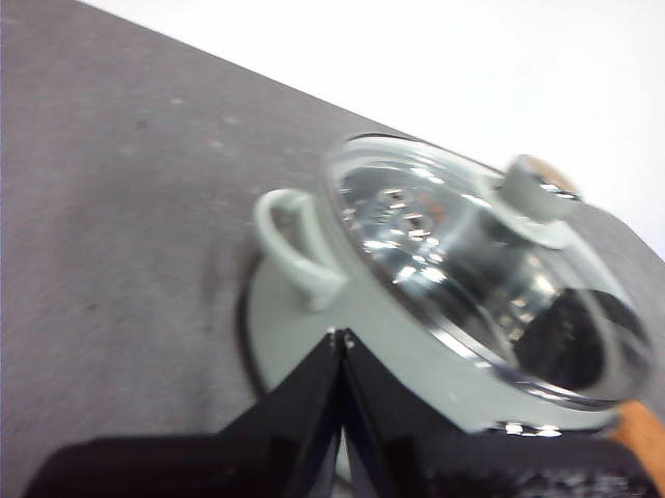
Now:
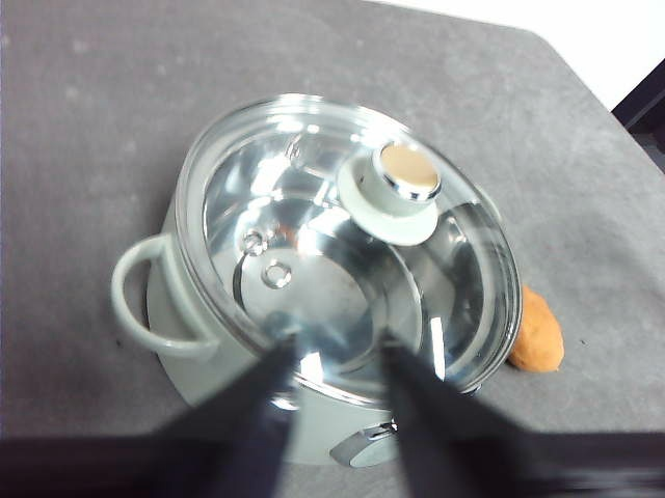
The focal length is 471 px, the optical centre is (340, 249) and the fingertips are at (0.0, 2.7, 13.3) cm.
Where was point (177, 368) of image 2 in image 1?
[269, 335]
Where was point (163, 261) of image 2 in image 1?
[300, 215]
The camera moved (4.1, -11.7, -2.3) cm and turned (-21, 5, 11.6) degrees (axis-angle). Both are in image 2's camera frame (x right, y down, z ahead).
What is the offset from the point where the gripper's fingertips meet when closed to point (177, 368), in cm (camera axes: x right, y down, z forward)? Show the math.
Same point in image 1: (269, 335)
Lens distortion: small
Corrected for the turn = (269, 335) rotated by (21, -5, -11.6) degrees = (228, 179)
Parallax in y = 179 - 368 = -189 px
Pixels from centre = 179 - 249 = -70 px
Depth = (focal length * move down - pixels from centre * move ahead) / parallax = (471 * (-11.7) - (-70) * (-2.3)) / (-189) = (-5510.7 - 161) / (-189) = -5671.7 / (-189) = 30.0 cm
Right of the camera = (x - centre x) * depth / focal length = (177 - 340) * 30.0 / 471 = -10.4 cm
Down from the camera = (y - centre y) * depth / focal length = (368 - 249) * 30.0 / 471 = 7.6 cm
From the fingertips = (right, down, depth) - fingertips = (-10.4, 7.6, 30.0) - (0.0, 2.7, 13.3) = (-10.4, 4.9, 16.7) cm
Between the fingers? no
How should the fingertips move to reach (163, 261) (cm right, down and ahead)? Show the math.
Same point in image 1: (300, 215)
Lens distortion: small
Corrected for the turn = (300, 215) rotated by (21, -5, -11.6) degrees = (226, 42)
Parallax in y = 42 - 261 = -219 px
Pixels from centre = 42 - 249 = -207 px
Depth = (focal length * move down - pixels from centre * move ahead) / parallax = (471 * (-11.7) - (-207) * (-2.3)) / (-219) = (-5510.7 - 476.1) / (-219) = -5986.8 / (-219) = 27.3 cm
Right of the camera = (x - centre x) * depth / focal length = (163 - 340) * 27.3 / 471 = -10.3 cm
Down from the camera = (y - centre y) * depth / focal length = (261 - 249) * 27.3 / 471 = 0.7 cm
From the fingertips = (right, down, depth) - fingertips = (-10.3, 0.7, 27.3) - (0.0, 2.7, 13.3) = (-10.3, -2.0, 14.0) cm
Between the fingers? no
